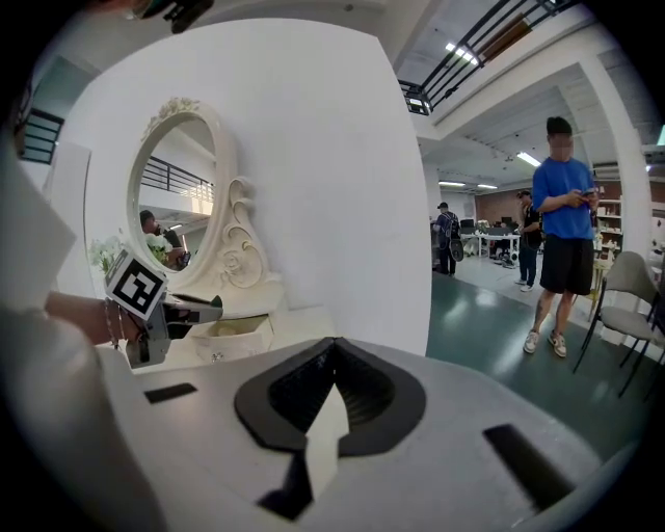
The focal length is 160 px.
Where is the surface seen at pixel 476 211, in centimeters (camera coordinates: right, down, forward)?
(385.7, -136.0, 332.8)

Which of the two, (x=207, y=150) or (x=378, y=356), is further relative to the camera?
(x=207, y=150)

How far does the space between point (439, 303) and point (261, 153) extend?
2.261 m

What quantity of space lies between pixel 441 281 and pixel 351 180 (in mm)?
2755

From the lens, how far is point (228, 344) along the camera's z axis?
0.225 meters

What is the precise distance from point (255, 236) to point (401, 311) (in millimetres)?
557

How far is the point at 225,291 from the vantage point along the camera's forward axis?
0.412 metres

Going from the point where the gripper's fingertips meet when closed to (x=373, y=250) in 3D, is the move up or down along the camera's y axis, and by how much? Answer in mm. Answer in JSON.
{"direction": "up", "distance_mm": 86}

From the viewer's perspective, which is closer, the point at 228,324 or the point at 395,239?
the point at 228,324

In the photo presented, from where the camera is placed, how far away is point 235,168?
367 mm

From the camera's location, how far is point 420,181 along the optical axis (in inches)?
19.41

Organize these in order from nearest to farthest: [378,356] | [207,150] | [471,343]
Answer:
[378,356] < [207,150] < [471,343]

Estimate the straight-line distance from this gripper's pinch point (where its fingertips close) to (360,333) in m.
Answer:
0.484

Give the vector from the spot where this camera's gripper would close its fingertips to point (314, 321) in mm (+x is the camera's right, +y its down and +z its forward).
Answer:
(-54, 121, 325)

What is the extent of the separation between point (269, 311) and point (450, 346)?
1518 mm

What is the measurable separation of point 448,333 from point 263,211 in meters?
1.760

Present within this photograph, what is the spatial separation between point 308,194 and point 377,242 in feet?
0.869

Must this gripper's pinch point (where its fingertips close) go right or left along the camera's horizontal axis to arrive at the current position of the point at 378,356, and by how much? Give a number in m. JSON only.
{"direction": "right", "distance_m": 0.031}

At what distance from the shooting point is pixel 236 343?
0.229 meters

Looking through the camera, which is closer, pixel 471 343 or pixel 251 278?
pixel 251 278

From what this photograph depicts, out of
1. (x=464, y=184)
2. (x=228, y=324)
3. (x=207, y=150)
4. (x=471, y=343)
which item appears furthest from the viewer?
(x=464, y=184)

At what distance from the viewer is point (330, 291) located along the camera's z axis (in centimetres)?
49.5

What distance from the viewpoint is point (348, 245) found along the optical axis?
0.485 m

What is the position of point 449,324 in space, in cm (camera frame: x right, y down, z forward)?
(118.3, 66.3, 135.4)

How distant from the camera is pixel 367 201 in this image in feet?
1.556

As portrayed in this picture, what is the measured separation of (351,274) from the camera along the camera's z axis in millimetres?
498

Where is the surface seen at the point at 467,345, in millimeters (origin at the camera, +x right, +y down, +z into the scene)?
(1157, 744, 1038)
